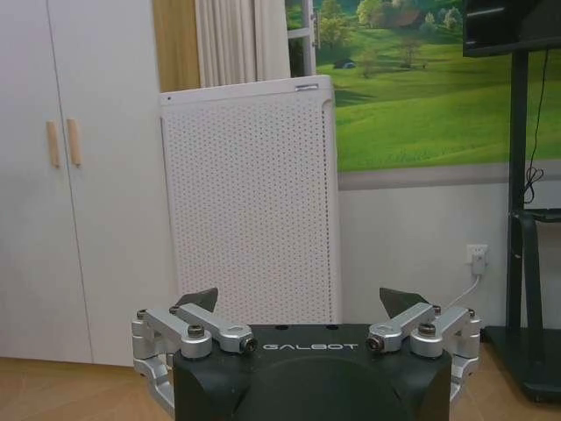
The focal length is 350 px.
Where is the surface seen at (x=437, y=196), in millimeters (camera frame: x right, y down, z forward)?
(671, -79, 1464)

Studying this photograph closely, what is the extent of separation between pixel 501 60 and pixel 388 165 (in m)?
0.583

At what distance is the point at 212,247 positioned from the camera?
3.724 feet

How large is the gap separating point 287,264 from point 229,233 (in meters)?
0.213

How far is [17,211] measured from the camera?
1.320m

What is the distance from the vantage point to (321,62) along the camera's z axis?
4.881 ft

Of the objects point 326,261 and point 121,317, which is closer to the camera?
point 326,261

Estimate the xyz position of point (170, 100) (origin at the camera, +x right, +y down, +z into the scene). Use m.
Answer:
(-0.348, -0.365, 1.094)

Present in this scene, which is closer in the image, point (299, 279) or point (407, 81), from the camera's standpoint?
point (299, 279)

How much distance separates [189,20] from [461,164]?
1.271 metres

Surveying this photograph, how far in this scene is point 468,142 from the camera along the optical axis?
4.625 feet

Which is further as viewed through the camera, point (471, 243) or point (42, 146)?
point (471, 243)

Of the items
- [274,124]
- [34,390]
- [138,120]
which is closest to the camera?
[274,124]

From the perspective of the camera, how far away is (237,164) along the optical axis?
1075mm

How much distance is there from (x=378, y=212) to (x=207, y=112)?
0.857m

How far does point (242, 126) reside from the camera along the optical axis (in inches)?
41.52

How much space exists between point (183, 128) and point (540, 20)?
1218 millimetres

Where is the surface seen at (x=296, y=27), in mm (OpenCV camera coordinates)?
(72, -814, 1490)

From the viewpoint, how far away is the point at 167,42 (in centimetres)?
124.1

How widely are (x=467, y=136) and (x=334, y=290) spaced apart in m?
0.886

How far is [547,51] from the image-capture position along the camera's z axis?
1298 mm

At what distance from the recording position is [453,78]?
1389mm

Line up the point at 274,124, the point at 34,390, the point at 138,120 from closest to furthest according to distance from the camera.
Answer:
the point at 274,124, the point at 138,120, the point at 34,390
